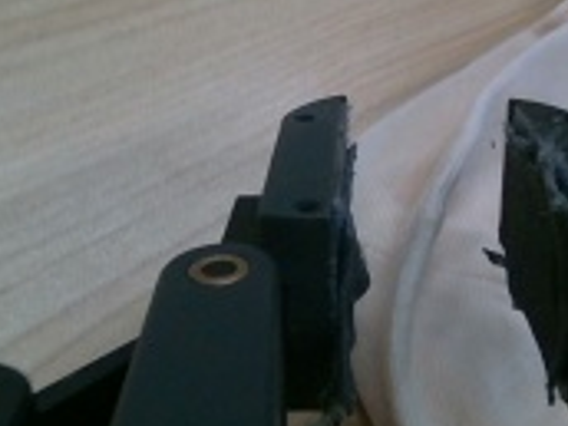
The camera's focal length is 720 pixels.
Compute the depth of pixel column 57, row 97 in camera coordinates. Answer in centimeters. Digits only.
12.3

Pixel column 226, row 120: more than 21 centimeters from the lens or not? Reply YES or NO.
NO

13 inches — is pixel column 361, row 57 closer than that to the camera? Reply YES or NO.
YES

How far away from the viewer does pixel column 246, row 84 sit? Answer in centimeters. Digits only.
13.7

